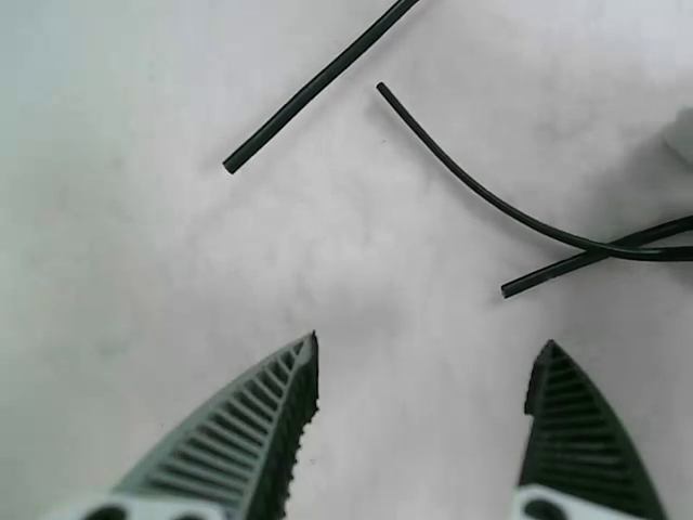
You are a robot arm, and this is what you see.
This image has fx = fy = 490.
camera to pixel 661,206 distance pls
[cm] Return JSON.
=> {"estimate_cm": 15.8}
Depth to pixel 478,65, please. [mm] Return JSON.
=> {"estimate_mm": 165}
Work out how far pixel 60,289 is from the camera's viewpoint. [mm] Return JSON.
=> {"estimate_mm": 173}
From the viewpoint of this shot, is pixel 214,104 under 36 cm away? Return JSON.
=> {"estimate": true}
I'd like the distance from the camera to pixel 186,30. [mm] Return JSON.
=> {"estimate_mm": 175}
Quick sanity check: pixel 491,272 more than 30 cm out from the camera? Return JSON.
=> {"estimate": false}
